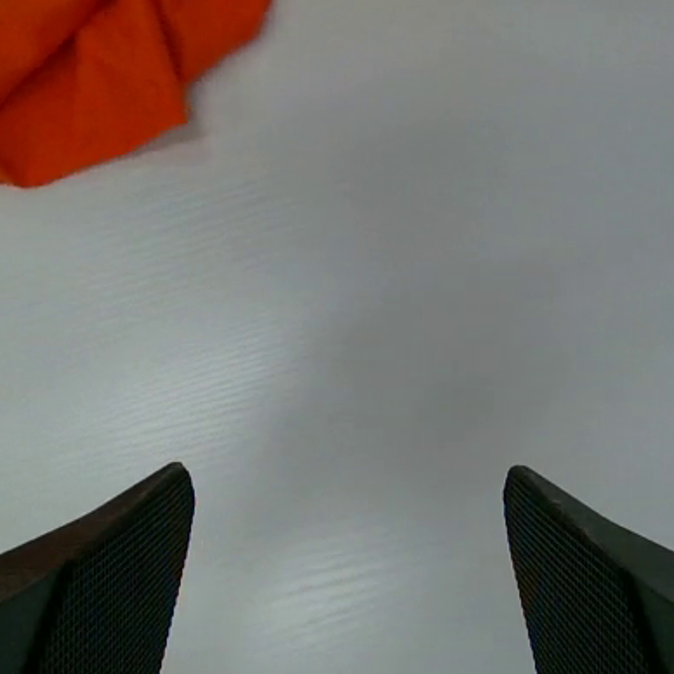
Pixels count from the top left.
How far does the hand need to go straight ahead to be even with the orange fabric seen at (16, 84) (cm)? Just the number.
23.3
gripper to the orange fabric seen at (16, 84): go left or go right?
left
